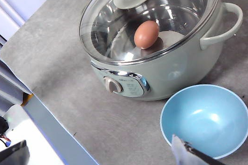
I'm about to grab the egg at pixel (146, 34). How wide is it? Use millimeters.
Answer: Approx. 43 millimeters
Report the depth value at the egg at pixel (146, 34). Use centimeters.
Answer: Approx. 40 centimeters
